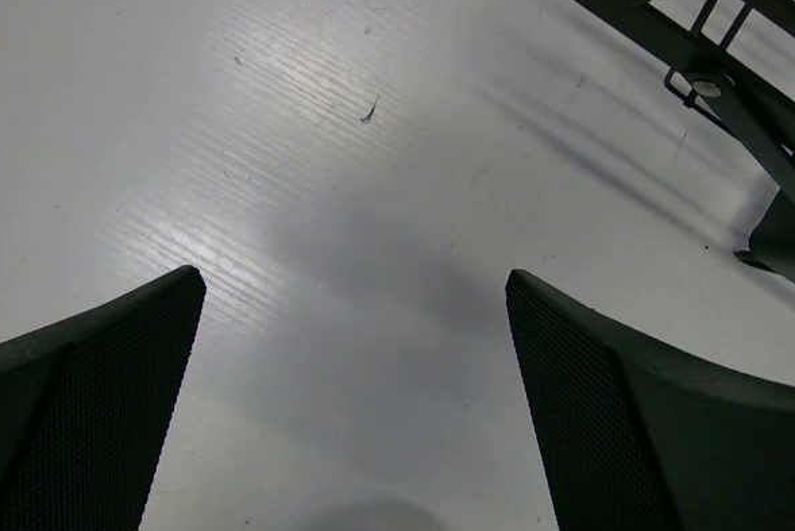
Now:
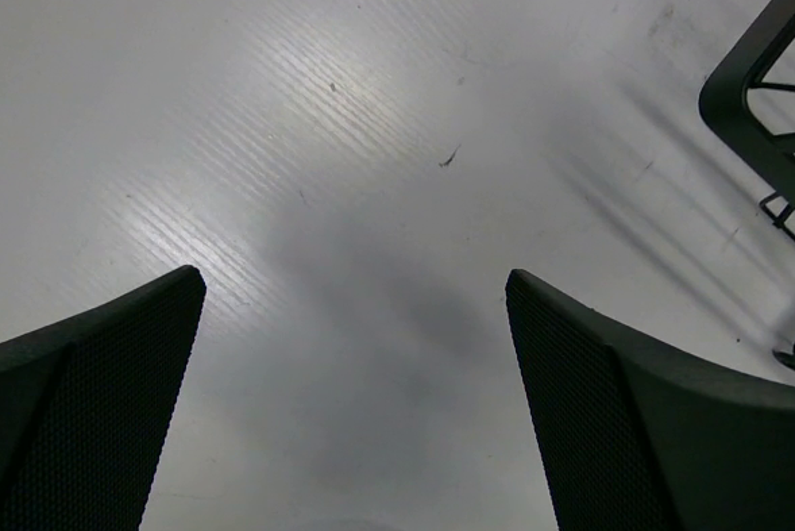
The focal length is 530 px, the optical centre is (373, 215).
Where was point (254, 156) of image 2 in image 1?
[171, 144]
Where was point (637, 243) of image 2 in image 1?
[583, 164]
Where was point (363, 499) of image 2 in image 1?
[349, 473]
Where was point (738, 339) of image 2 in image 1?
[706, 247]
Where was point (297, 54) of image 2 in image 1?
[195, 34]
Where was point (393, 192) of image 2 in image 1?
[319, 156]
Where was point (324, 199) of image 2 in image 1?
[250, 175]
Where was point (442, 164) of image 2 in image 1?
[363, 118]
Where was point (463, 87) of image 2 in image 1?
[370, 35]
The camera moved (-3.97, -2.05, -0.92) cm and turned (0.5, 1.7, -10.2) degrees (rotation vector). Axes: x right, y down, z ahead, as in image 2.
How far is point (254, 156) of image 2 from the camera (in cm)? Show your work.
In image 1: (171, 144)
Lens distortion: small
Without the rotation = (171, 144) rotated by (-0.5, -1.7, 10.2) degrees = (169, 112)
Shift in x = 169 - 254 = -85 px
Pixels from centre = 169 - 373 = -204 px
Depth = (focal length * move right - pixels from centre * move ahead) / shift = (530 * (-3.97) - (-204) * (-0.92)) / (-85) = (-2104.1 - 187.68) / (-85) = -2291.78 / (-85) = 27.0 cm
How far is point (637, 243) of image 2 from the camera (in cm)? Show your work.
In image 1: (583, 164)
Lens distortion: small
Without the rotation = (583, 164) rotated by (-0.5, -1.7, 10.2) degrees = (570, 205)
Shift in x = 570 - 637 = -67 px
Pixels from centre = 570 - 373 = 197 px
Depth = (focal length * move right - pixels from centre * move ahead) / shift = (530 * (-3.97) - 197 * (-0.92)) / (-67) = (-2104.1 - (-181.24)) / (-67) = -1922.86 / (-67) = 28.7 cm
